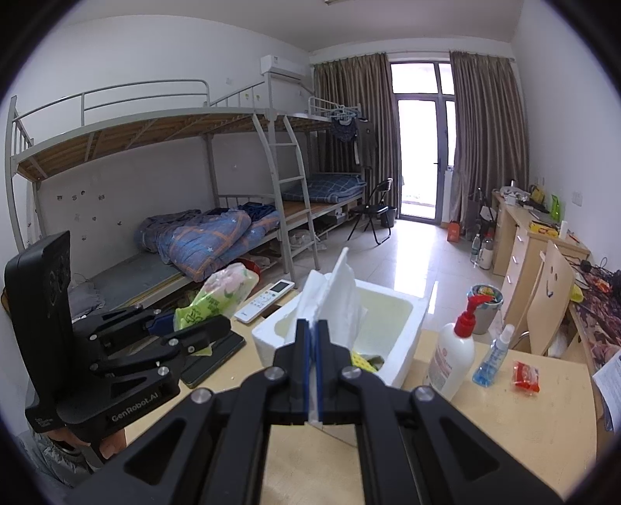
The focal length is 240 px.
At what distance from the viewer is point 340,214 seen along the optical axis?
10.385ft

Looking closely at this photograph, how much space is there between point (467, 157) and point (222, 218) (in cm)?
307.5

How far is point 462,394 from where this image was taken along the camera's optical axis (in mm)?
303

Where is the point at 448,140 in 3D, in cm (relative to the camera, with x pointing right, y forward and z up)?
(198.6, 267.8, 180.2)

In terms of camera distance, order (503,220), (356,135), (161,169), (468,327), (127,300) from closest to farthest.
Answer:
(468,327) < (127,300) < (503,220) < (161,169) < (356,135)

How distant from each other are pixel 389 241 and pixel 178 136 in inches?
104.04

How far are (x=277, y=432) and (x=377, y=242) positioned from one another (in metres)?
2.663

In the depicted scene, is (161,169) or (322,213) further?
(322,213)

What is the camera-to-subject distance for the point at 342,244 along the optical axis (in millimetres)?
2777

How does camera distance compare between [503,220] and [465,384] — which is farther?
[503,220]

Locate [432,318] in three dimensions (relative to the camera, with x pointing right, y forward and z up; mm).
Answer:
(877, 1533, -390)

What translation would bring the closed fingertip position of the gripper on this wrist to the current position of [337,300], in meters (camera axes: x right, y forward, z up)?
(0.015, 0.018, 0.014)

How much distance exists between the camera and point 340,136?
99.97 inches

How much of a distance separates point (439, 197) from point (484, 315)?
2467 mm

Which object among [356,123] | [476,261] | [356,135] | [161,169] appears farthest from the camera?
[356,135]

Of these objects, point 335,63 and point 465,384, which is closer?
point 465,384

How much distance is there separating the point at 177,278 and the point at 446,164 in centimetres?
356.9

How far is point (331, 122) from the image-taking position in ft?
8.018

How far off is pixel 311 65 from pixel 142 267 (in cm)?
394.2

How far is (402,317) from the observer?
31.9 centimetres

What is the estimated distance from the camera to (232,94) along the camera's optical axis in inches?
68.74

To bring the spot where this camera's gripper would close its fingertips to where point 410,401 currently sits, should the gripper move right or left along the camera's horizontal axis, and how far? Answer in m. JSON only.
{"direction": "right", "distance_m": 0.032}

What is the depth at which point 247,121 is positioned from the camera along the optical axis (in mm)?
1874

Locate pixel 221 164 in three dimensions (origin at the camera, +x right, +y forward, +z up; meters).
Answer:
(-1.041, 2.452, 1.156)

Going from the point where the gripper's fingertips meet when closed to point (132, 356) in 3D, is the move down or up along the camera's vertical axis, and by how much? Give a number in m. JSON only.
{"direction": "down", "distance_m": 0.021}

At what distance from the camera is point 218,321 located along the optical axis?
0.158 meters

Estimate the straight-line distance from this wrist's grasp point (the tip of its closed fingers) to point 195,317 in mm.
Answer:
87
